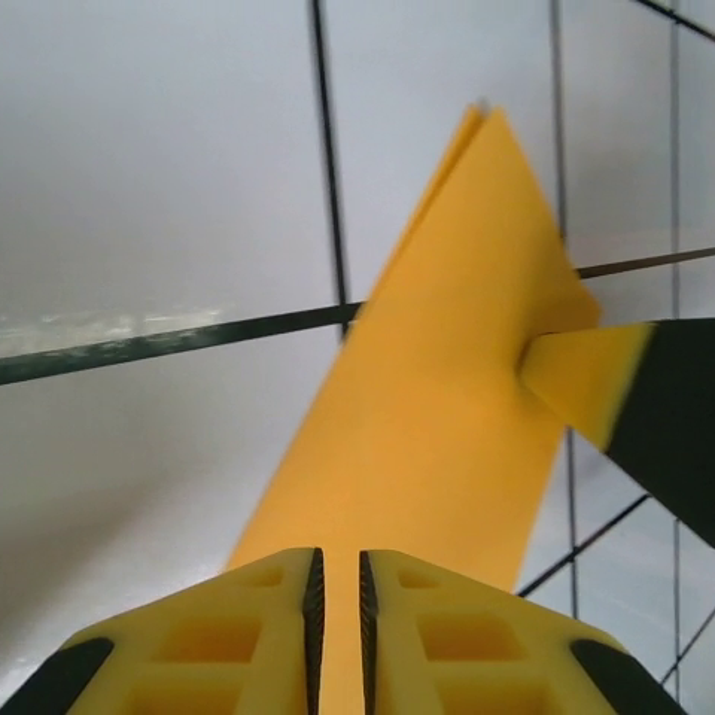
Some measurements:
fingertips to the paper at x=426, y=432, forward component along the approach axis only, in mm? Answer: Roughly 61mm.
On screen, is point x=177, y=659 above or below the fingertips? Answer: Below.
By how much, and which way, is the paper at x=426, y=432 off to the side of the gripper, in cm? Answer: Right 2.2cm.
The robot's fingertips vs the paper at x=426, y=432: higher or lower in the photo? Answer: Lower.
